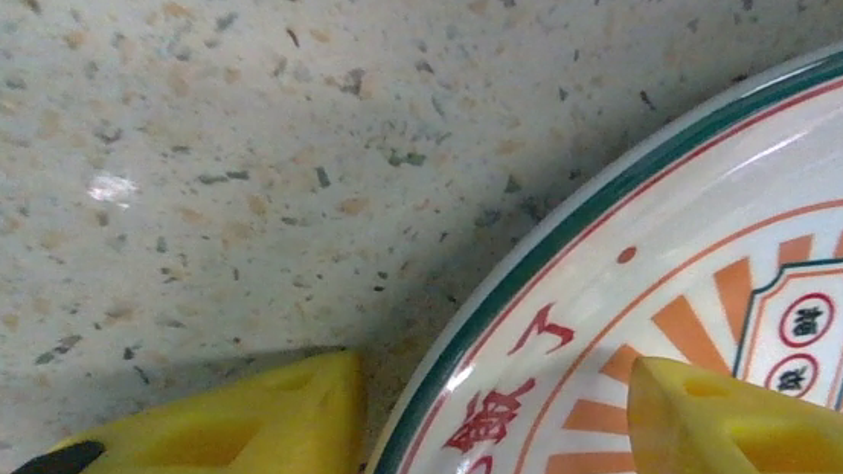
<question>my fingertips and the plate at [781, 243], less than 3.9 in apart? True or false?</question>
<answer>true</answer>
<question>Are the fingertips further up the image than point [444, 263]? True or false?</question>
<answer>false</answer>
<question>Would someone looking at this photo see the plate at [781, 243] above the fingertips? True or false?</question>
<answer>true</answer>
